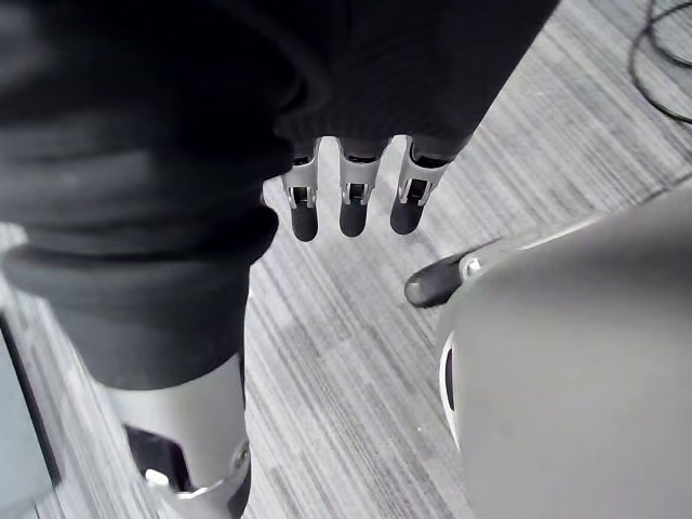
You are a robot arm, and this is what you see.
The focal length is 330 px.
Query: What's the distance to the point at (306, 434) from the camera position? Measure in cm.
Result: About 59.8 cm from the camera.
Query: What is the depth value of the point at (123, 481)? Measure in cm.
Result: Estimated at 70.5 cm.
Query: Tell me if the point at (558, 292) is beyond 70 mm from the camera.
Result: Yep
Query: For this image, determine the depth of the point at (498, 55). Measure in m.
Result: About 0.070 m.
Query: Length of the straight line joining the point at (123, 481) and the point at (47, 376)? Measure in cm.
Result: That's roughly 35.3 cm.
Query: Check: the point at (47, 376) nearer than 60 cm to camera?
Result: Nope
